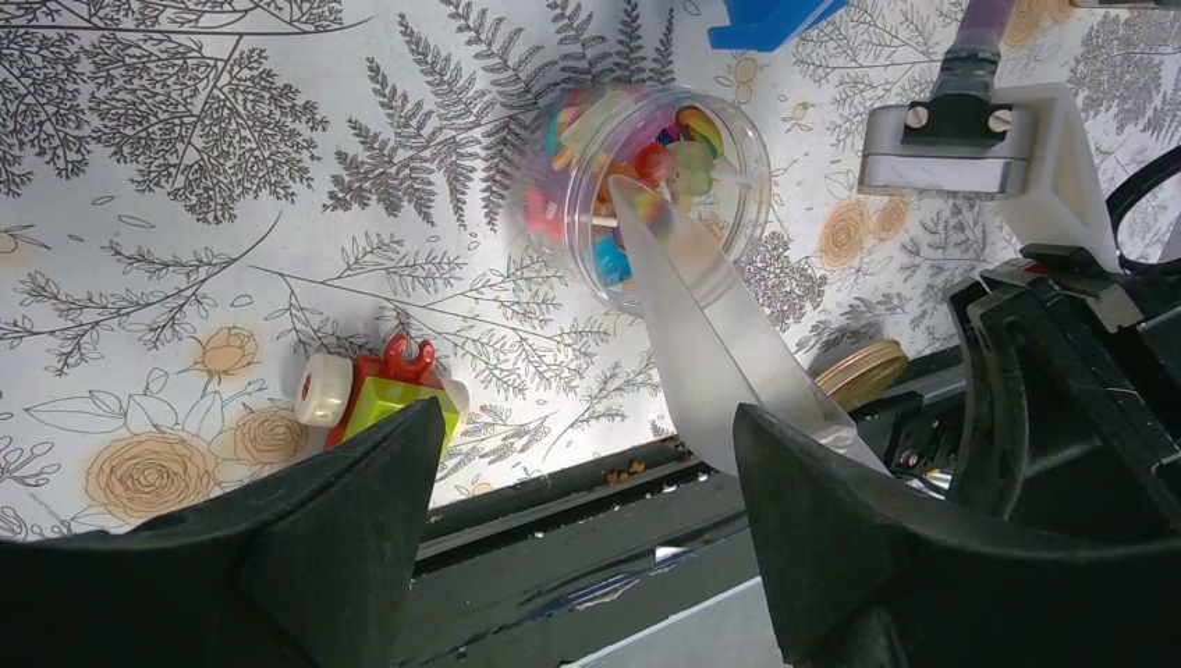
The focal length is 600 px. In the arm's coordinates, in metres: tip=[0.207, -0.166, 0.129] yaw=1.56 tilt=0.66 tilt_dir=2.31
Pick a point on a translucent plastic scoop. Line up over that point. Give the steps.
Translucent plastic scoop: pixel (727, 365)
Going straight down, the gripper lands at: (442, 275)
Offset right in the image ≈ 0.050 m
Offset up in the image ≈ 0.000 m
Image right, in the arm's axes = (cos(yaw), sin(yaw)) = (cos(1.56), sin(1.56)) = (0.011, 1.000)
Image up, in the arm's axes = (-sin(yaw), cos(yaw)) = (-1.000, 0.011)
Move = offset right * image right + offset up * image up = 0.050 * (0.011, 1.000) + 0.000 * (-1.000, 0.011) = (0.001, 0.050) m
Goal = tip + move = (0.207, -0.166) + (0.001, 0.050) = (0.208, -0.116) m
Length of the move = sqrt(0.001^2 + 0.050^2) = 0.050 m
Already lined up (within 0.02 m)? 0.050 >= 0.02, so no
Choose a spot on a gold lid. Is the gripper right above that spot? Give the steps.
Gold lid: pixel (862, 375)
Going straight down, the gripper lands at: (442, 275)
Offset right in the image ≈ 0.262 m
Offset up in the image ≈ -0.105 m
Image right, in the arm's axes = (cos(yaw), sin(yaw)) = (cos(1.56), sin(1.56)) = (0.011, 1.000)
Image up, in the arm's axes = (-sin(yaw), cos(yaw)) = (-1.000, 0.011)
Move = offset right * image right + offset up * image up = 0.262 * (0.011, 1.000) + (-0.105) * (-1.000, 0.011) = (0.108, 0.261) m
Goal = tip + move = (0.207, -0.166) + (0.108, 0.261) = (0.315, 0.095) m
Length of the move = sqrt(0.108^2 + 0.261^2) = 0.282 m
Lined up (within 0.02 m)? 0.282 >= 0.02, so no
